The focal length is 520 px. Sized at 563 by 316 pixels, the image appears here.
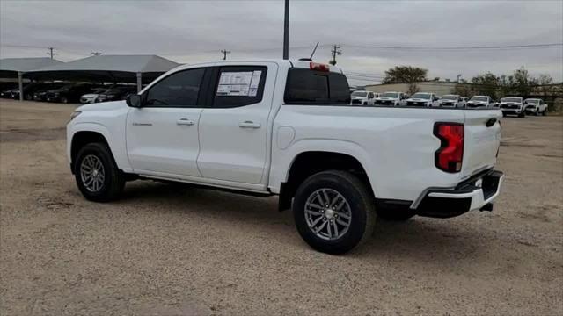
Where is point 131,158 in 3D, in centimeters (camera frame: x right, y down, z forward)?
(-189, 1, 652)

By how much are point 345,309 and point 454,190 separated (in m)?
1.45

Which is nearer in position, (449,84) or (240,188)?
(240,188)

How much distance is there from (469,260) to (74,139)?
537 cm

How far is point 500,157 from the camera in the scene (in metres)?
13.8

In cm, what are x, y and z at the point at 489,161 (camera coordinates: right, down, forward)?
(206, 4, 512)

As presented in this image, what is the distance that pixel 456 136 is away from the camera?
4.31 m

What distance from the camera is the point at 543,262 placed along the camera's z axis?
16.4 feet

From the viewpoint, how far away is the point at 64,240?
5188mm

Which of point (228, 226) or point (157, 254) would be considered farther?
point (228, 226)

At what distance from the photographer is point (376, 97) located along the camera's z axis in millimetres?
47438

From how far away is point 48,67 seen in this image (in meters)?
57.8

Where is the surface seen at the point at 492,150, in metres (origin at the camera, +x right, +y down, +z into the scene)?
(2.09, -0.07, 5.13)

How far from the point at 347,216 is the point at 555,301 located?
5.95 feet

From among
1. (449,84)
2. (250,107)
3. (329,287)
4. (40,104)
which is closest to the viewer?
(329,287)

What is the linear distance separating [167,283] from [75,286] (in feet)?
2.32

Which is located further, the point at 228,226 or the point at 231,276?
the point at 228,226

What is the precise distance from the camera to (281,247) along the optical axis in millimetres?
5195

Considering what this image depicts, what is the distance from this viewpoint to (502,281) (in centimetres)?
446

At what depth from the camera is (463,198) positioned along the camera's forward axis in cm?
437

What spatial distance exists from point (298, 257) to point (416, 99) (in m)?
39.8

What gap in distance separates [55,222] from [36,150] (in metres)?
7.51

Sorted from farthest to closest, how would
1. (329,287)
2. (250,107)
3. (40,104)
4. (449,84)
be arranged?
(449,84), (40,104), (250,107), (329,287)
